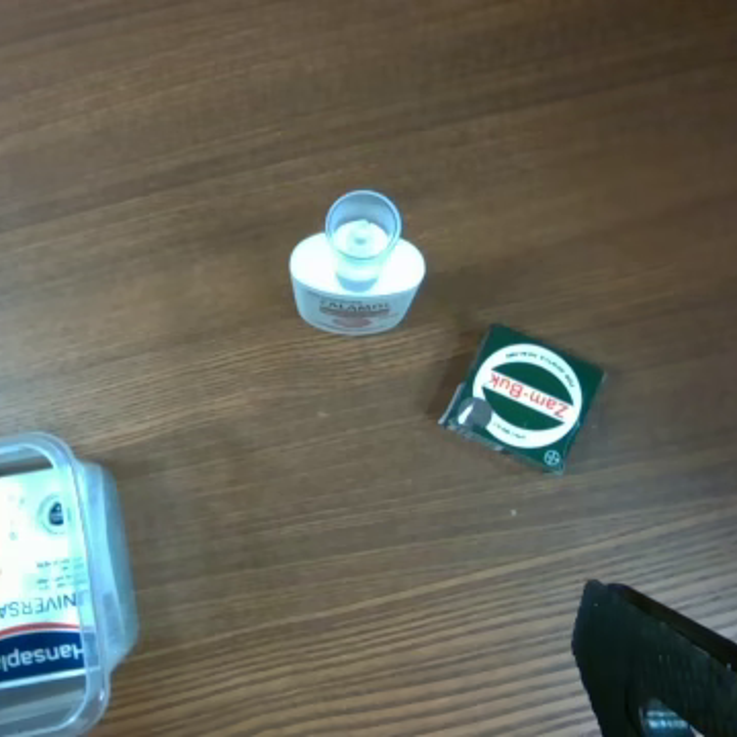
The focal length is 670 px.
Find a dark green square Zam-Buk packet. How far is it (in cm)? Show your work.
Position in the image: (518, 408)
Opposite edges: (469, 374), (581, 423)
Size in pixels = sqrt((581 - 469)**2 + (423 - 374)**2) = 122 px
Real size ~ 6.3 cm
Distance from the camera = focal length * real size / size in pixels = 670 * 6.3 / 122 = 34.6 cm
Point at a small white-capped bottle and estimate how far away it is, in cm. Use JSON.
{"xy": [355, 265], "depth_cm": 28.5}
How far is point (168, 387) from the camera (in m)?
0.403
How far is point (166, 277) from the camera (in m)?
0.416
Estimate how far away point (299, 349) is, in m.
0.401
